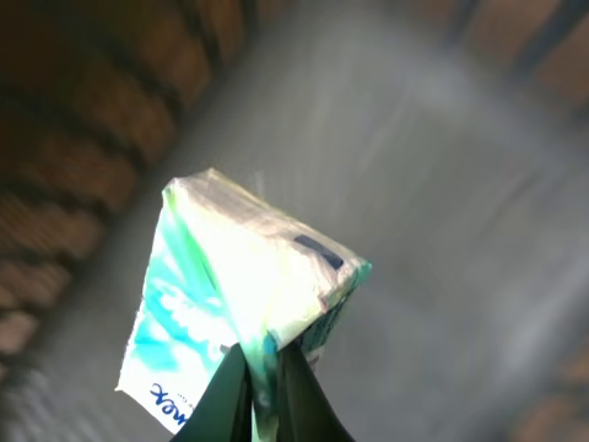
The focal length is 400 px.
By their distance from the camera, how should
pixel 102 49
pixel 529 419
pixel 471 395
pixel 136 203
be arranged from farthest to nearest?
1. pixel 136 203
2. pixel 471 395
3. pixel 529 419
4. pixel 102 49

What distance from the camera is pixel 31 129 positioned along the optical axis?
0.507 ft

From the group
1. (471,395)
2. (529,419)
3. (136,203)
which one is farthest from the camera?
(136,203)

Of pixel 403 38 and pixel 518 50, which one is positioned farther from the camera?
pixel 403 38

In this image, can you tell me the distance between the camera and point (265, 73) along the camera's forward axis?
0.778ft

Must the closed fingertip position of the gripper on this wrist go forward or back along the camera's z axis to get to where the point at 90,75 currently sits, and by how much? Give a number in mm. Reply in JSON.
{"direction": "forward", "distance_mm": 68}

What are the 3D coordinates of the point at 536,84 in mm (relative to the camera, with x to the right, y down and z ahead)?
(110, -63, 188)

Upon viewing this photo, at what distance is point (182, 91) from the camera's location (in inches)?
8.41

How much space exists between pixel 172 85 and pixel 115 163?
0.051 metres

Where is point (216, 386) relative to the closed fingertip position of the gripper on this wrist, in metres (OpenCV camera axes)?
(-0.006, -0.004, -0.024)

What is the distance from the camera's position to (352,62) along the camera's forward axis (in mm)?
232

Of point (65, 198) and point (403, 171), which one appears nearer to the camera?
point (65, 198)

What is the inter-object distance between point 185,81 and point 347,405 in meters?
0.198

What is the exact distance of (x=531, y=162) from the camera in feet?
0.707

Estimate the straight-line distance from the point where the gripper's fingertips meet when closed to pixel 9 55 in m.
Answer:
0.135

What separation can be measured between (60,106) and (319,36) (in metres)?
0.147

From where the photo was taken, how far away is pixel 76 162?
0.185 metres

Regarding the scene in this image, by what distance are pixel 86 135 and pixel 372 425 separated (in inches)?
8.26

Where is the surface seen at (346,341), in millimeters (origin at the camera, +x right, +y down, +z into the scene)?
(29, 67, 225)

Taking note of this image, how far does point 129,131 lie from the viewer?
0.201 m

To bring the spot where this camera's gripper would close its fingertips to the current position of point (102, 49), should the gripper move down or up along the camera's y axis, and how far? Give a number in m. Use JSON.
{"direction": "up", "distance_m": 0.106}

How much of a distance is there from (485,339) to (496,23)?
0.496 ft

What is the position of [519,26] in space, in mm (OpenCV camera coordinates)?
(92, -80, 168)

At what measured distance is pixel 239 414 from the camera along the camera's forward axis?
0.223ft

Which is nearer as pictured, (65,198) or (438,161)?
(65,198)

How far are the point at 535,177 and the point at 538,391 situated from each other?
105mm

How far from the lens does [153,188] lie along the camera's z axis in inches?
9.36
